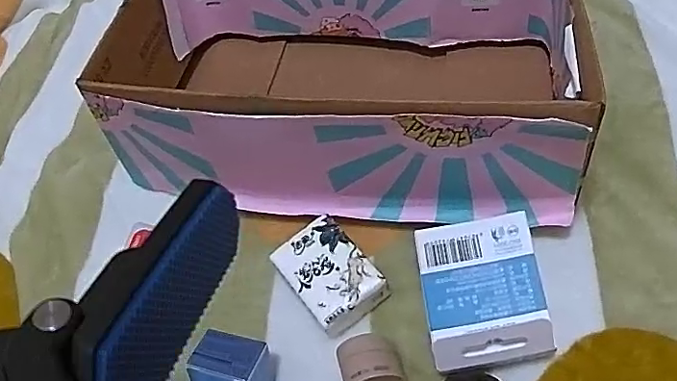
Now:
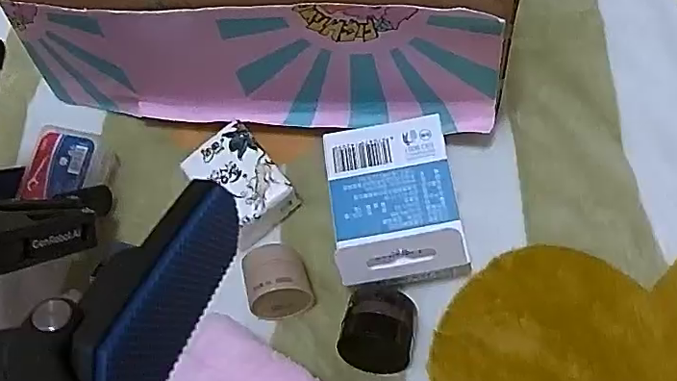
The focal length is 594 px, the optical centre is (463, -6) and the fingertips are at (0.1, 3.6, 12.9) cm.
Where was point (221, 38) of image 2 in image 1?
[316, 142]
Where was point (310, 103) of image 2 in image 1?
[398, 199]
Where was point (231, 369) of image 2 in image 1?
out of view
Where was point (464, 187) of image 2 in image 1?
[547, 277]
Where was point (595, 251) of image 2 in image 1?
[666, 331]
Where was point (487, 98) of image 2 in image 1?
[567, 194]
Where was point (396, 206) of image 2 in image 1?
[487, 298]
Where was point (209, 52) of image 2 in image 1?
[302, 153]
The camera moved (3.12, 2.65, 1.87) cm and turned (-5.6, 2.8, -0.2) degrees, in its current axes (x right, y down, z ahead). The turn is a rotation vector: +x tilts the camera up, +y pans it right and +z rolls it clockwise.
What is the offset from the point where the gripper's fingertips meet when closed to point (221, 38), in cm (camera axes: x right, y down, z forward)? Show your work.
Same point in image 1: (316, 142)
Lens distortion: too large to triangulate
Depth by eye ≈ 29.0 cm
Right of the camera ≈ -12.6 cm
Down from the camera ≈ 2.3 cm
From the fingertips = (right, down, depth) − fingertips = (-12.6, 2.3, 29.0) − (0.1, 3.6, 12.9) = (-12.7, -1.3, 16.1) cm
Between the fingers? no
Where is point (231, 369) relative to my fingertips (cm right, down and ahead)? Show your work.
Same point in image 1: out of view, so can't triangulate
Depth by eye ≈ 20.7 cm
Right of the camera ≈ -10.2 cm
Down from the camera ≈ 16.4 cm
From the fingertips = (right, down, depth) − fingertips = (-10.2, 16.4, 20.7) − (0.1, 3.6, 12.9) = (-10.3, 12.8, 7.8) cm
Between the fingers? no
